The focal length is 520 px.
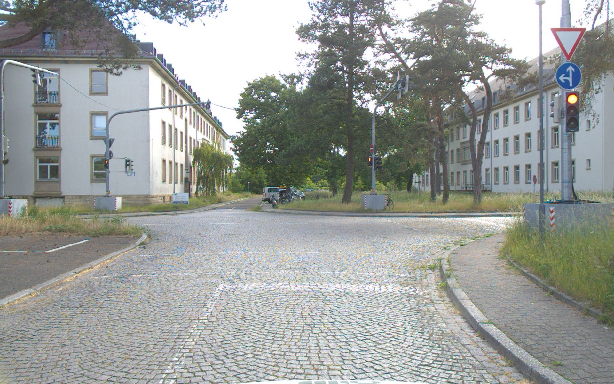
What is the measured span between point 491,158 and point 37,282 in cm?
6856

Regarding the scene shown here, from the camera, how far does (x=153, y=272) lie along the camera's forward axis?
978 centimetres

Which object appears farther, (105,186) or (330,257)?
(105,186)

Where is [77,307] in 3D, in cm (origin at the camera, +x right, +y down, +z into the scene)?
(-311, 150, 685)

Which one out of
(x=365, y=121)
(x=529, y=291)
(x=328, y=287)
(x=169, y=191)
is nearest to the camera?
(x=529, y=291)

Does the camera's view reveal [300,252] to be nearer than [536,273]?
No

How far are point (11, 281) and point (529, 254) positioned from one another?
924 cm

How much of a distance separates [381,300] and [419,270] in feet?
9.83

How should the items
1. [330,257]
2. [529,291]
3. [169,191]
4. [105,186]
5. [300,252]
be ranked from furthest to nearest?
[169,191] → [105,186] → [300,252] → [330,257] → [529,291]

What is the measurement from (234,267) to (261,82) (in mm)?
46157

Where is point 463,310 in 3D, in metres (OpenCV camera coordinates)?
(2.01, 1.54, 6.84)

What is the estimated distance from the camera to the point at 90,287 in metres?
8.54

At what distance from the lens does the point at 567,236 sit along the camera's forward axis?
10013 millimetres

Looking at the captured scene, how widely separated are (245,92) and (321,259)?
148ft

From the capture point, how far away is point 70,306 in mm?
7134

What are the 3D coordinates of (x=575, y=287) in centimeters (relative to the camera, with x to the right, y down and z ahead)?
(347, 124, 680)

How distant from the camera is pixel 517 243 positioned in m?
11.5

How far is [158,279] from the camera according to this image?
8977 millimetres

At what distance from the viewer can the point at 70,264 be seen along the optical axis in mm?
10999

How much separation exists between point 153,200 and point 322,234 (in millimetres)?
30788

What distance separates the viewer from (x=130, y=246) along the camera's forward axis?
1399 cm

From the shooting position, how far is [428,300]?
24.3 ft

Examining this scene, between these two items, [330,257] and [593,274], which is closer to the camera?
[593,274]
